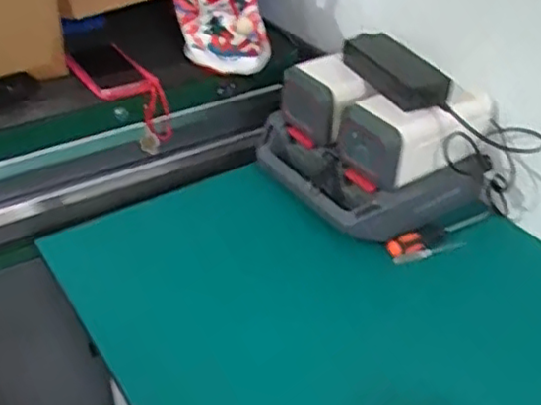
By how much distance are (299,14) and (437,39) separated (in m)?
0.278

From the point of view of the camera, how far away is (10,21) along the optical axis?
0.961m

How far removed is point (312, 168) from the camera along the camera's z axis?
3.185 ft

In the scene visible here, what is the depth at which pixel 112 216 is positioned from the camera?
37.47 inches

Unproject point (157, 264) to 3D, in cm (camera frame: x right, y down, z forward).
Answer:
(-18.0, 9.8, 102.4)

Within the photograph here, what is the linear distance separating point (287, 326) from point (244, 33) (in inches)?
17.90

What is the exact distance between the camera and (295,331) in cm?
101.1

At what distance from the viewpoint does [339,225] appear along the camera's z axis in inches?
33.82

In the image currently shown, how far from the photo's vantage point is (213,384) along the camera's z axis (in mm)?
1064

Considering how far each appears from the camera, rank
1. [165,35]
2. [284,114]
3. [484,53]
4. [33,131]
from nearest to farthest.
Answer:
[33,131] → [284,114] → [165,35] → [484,53]

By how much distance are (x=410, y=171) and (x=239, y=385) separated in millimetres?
458

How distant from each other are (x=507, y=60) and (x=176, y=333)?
0.824 m

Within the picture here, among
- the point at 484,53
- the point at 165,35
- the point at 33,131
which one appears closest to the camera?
the point at 33,131

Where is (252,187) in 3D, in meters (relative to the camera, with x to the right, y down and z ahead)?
(-0.028, -0.023, 1.014)

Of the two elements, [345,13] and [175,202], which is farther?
[345,13]

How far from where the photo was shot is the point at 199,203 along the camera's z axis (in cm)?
99.8

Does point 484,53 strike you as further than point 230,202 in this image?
Yes

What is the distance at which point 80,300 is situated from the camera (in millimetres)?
1009

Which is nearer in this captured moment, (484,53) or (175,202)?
(175,202)

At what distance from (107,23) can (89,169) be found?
25.4 cm

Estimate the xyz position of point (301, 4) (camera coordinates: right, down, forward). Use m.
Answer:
(0.058, -0.379, 1.243)

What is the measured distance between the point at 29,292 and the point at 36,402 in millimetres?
301

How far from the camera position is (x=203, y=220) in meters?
1.013
